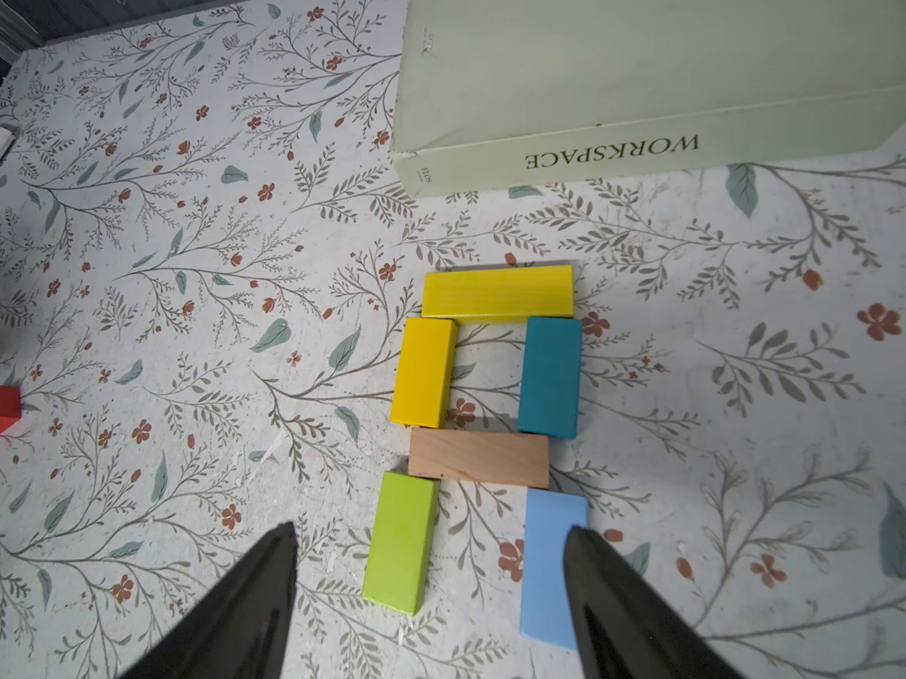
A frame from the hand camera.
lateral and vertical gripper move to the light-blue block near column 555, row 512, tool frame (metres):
right by 0.058 / down by 0.069
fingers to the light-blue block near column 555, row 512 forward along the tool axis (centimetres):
6.8
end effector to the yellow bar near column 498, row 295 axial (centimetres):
15.1
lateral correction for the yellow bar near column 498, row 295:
right
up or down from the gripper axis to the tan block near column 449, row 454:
down
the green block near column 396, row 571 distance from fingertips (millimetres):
123
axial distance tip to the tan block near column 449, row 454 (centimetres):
9.7
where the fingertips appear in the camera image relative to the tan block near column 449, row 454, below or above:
below
